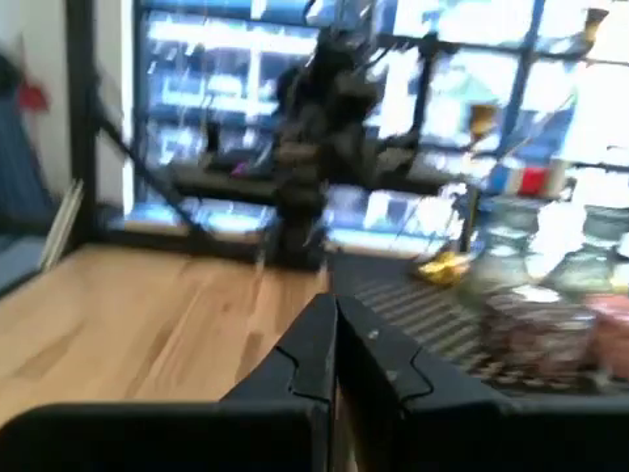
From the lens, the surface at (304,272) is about 73.9 centimeters away.
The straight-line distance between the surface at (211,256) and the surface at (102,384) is 36.5 centimeters.
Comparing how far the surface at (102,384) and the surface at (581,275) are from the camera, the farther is the surface at (102,384).
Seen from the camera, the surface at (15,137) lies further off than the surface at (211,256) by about 213.6 centimeters.
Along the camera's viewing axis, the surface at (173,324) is 52.1 centimeters out.
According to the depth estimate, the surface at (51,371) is 40.6 centimeters from the camera.
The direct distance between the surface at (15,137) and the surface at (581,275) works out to 351.9 centimeters.
